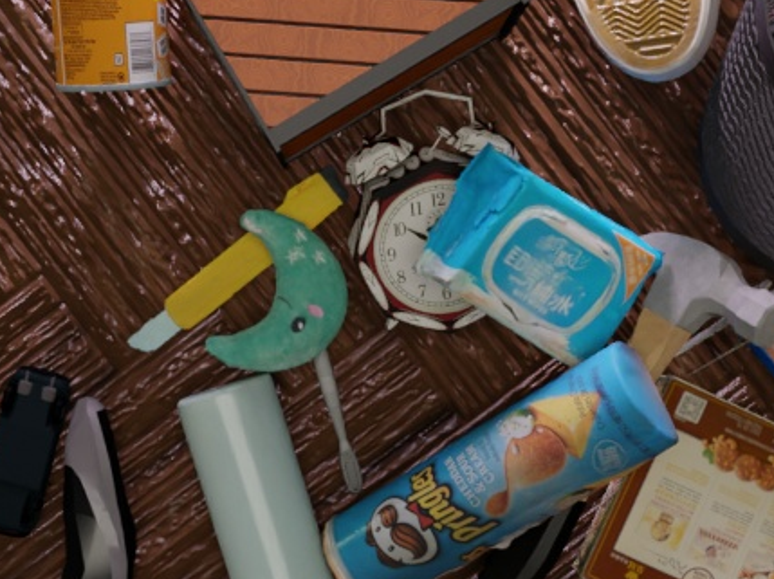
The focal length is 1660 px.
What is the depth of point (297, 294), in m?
1.05
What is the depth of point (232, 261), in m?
1.08
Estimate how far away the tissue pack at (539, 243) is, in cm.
101.3
